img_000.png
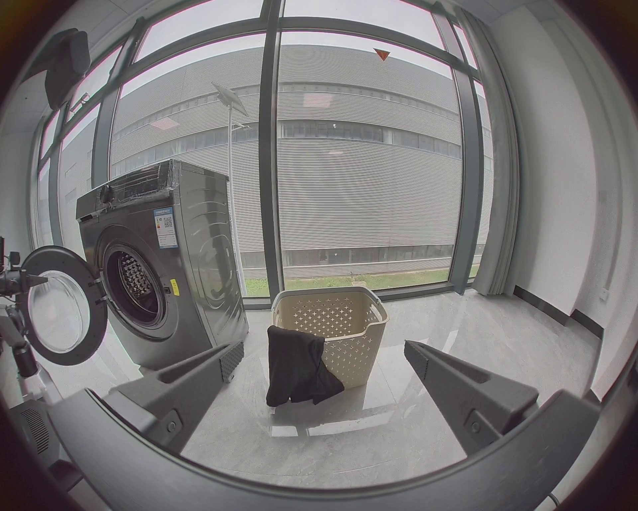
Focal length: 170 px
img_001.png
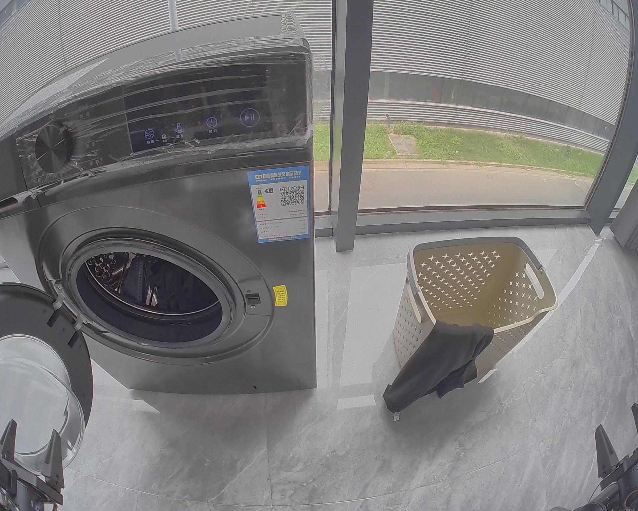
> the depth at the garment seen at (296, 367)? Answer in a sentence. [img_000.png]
I'd estimate 0.450 m.
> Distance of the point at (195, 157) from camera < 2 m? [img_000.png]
yes
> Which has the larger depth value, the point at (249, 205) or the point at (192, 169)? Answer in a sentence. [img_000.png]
It's the point at (249, 205).
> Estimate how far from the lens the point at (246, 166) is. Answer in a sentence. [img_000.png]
It's 0.912 m away.
